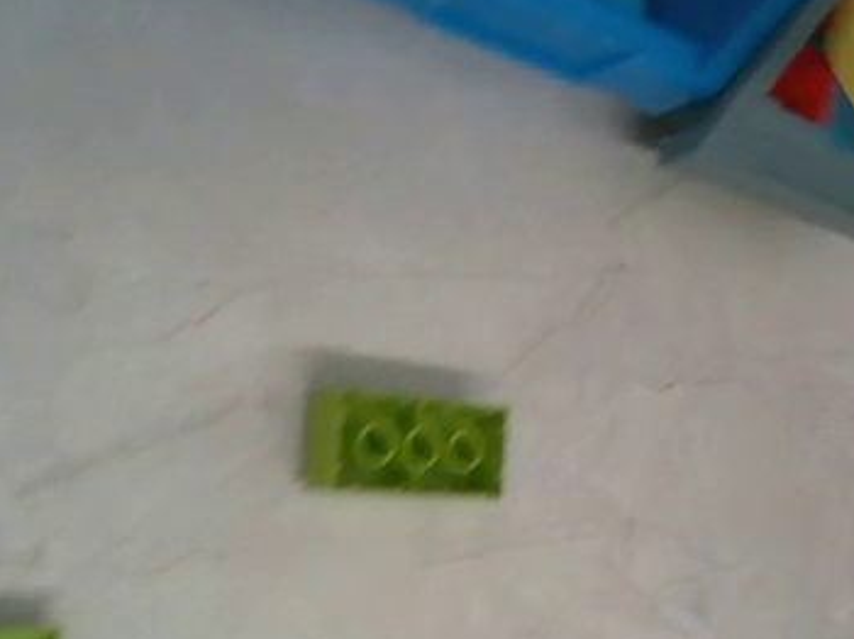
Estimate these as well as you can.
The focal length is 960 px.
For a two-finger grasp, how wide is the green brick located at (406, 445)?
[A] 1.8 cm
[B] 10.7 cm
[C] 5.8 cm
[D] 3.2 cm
D
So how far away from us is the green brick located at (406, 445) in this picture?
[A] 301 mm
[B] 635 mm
A
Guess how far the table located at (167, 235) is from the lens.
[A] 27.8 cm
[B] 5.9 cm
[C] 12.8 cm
A
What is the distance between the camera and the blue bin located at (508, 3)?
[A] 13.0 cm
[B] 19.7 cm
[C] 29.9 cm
C
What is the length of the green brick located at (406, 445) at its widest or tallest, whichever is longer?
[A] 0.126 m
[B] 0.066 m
B
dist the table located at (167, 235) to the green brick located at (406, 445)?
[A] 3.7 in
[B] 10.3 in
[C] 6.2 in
A
